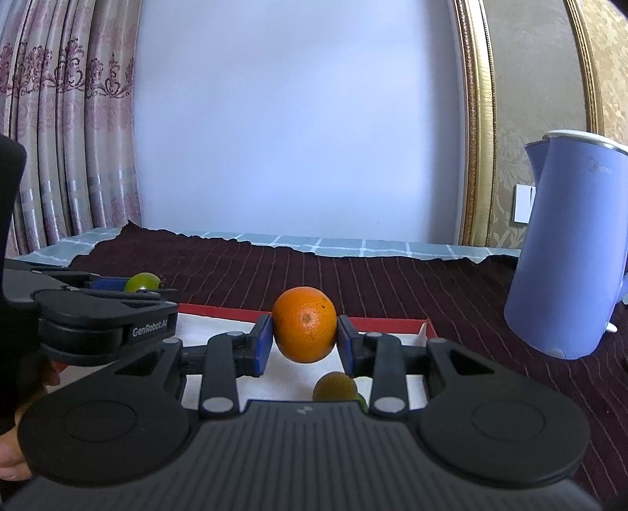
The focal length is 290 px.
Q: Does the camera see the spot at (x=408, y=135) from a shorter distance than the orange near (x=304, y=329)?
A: no
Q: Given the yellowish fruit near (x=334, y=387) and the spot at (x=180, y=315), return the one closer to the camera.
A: the yellowish fruit near (x=334, y=387)
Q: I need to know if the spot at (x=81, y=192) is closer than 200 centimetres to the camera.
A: yes
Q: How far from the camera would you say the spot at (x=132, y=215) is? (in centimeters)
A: 113.1 centimetres
